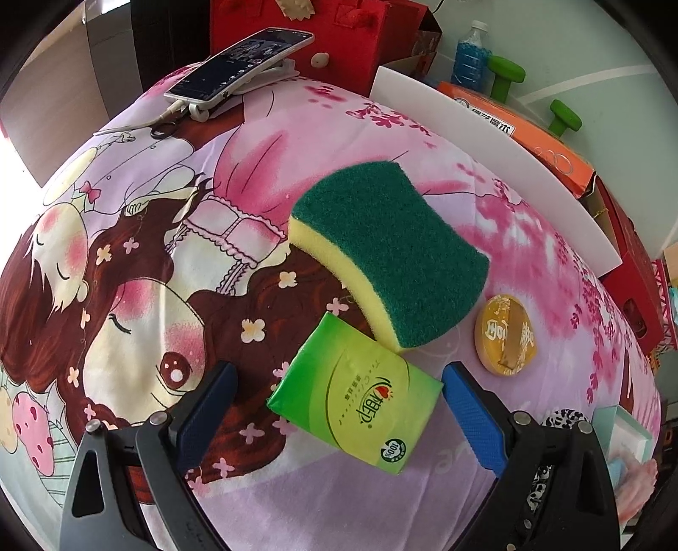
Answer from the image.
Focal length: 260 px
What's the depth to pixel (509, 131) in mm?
216 mm.
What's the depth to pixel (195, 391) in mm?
83 mm.
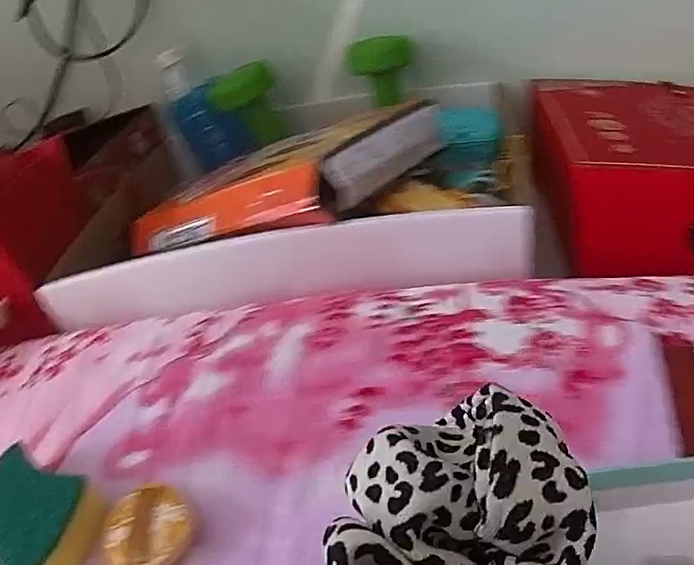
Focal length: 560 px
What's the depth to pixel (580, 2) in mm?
540 mm.
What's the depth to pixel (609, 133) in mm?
439 mm.
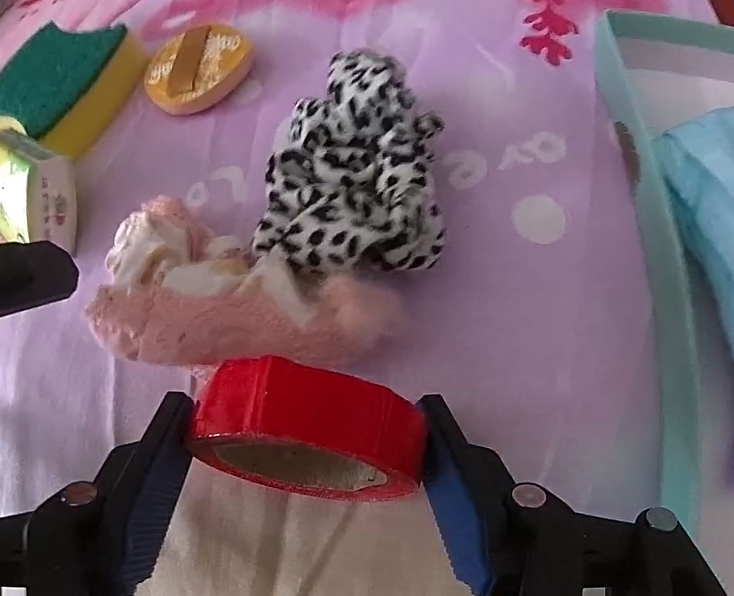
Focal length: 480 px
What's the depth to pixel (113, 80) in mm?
187 mm.
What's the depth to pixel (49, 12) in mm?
260 mm.
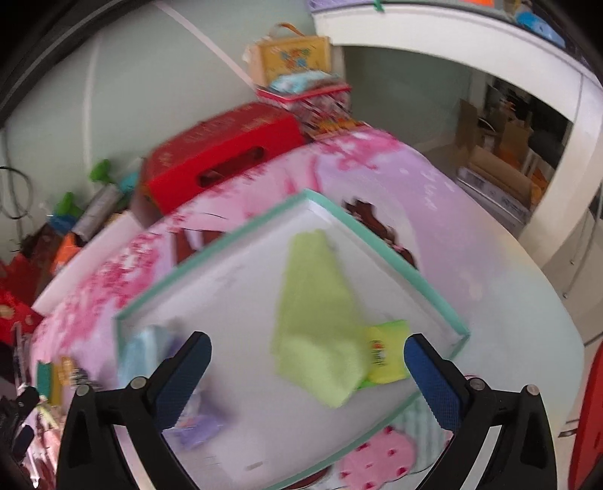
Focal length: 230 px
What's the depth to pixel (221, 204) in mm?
323 mm.
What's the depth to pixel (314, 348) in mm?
168 mm.
